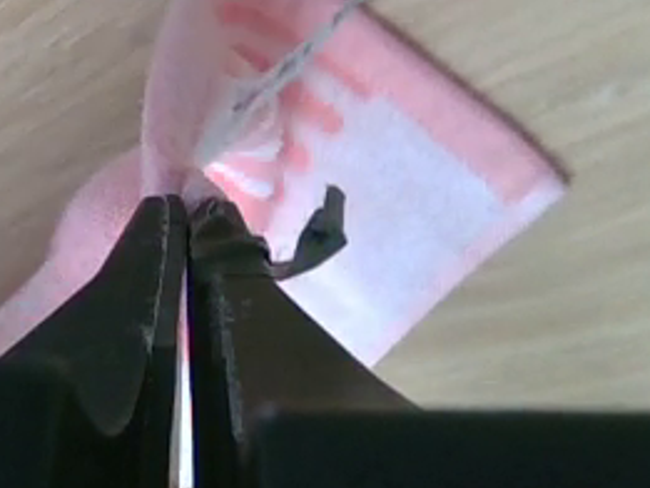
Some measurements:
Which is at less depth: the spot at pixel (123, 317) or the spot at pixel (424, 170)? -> Pretty sure it's the spot at pixel (123, 317).
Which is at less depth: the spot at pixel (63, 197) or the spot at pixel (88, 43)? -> Pretty sure it's the spot at pixel (88, 43).
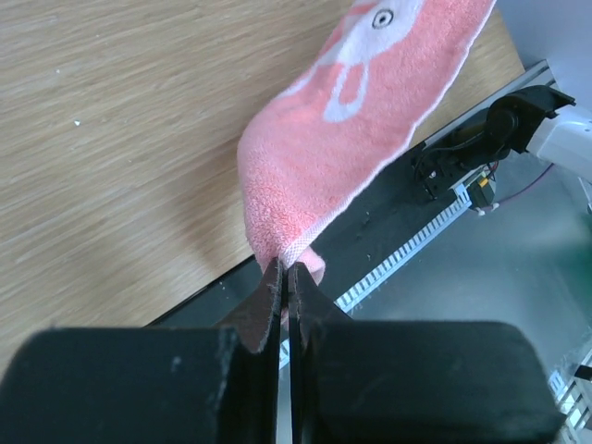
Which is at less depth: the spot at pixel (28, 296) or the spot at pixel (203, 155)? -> Pretty sure it's the spot at pixel (28, 296).
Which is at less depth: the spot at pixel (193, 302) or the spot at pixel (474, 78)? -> Pretty sure it's the spot at pixel (193, 302).
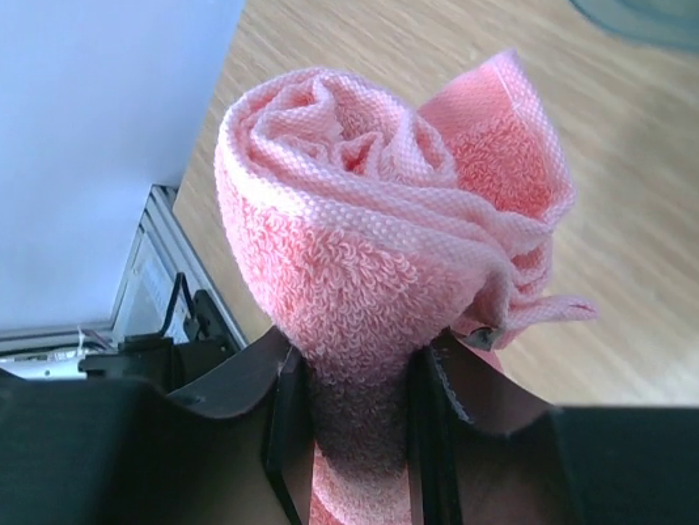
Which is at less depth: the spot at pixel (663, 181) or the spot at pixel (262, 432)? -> Pretty sure it's the spot at pixel (262, 432).
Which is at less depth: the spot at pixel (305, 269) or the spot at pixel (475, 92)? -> Pretty sure it's the spot at pixel (305, 269).
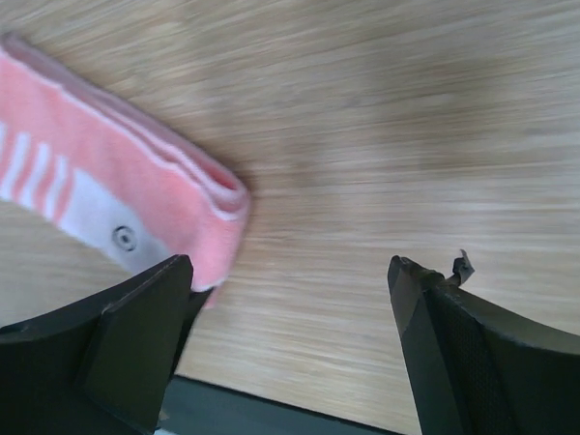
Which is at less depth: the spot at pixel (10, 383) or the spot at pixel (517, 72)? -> Pretty sure it's the spot at pixel (10, 383).
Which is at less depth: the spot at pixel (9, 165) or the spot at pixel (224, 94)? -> Pretty sure it's the spot at pixel (224, 94).
